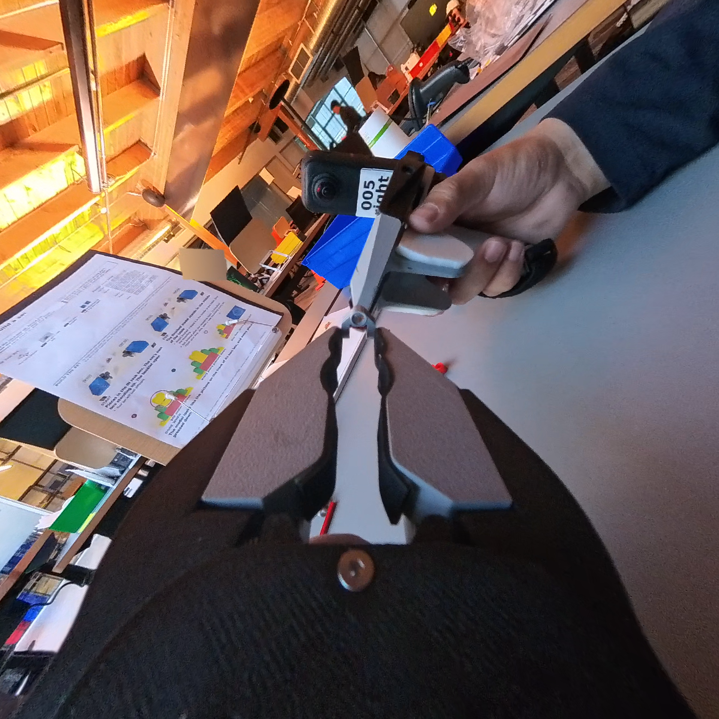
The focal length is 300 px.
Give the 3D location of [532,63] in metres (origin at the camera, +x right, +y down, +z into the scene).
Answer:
(0.246, -0.421, 0.429)

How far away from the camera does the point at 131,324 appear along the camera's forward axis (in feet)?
1.718

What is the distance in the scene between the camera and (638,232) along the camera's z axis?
0.659ft

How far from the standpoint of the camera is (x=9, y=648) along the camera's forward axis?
1513 millimetres

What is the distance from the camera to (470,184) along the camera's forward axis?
0.190 metres

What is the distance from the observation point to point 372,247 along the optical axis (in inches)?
6.42

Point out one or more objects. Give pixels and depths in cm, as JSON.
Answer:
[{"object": "instruction sheet", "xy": [128, 342], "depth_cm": 50.5}, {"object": "grey table", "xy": [583, 389], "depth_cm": 16.6}, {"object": "blue bin", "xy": [350, 241], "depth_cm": 51.1}]

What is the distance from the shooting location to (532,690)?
0.127ft

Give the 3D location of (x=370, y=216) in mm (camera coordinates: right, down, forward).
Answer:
(10, -128, 270)

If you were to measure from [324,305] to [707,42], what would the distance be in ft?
2.010

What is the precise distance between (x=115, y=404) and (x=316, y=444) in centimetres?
51.6

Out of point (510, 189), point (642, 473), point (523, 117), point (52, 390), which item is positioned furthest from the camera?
point (523, 117)

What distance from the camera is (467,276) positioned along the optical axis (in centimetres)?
20.9

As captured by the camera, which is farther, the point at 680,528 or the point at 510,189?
the point at 510,189

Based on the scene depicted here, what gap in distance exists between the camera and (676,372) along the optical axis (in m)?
0.140

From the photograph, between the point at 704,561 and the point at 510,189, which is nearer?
the point at 704,561

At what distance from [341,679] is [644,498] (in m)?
0.145

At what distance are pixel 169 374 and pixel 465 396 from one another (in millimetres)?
524
